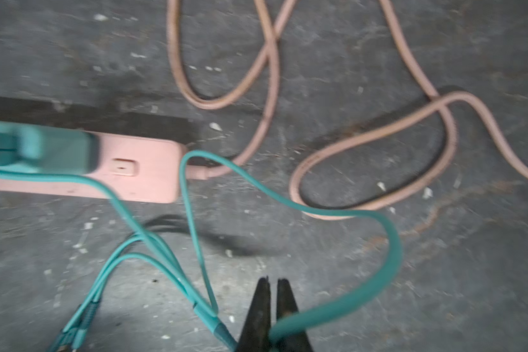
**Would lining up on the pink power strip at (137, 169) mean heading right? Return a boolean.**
false

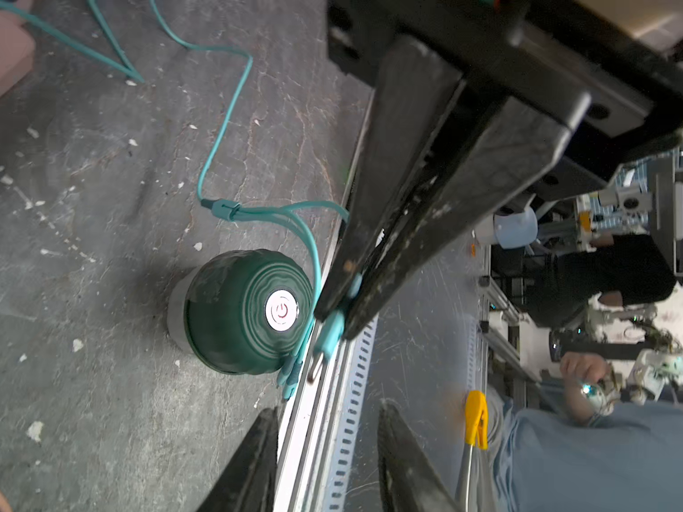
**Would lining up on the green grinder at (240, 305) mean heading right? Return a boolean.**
false

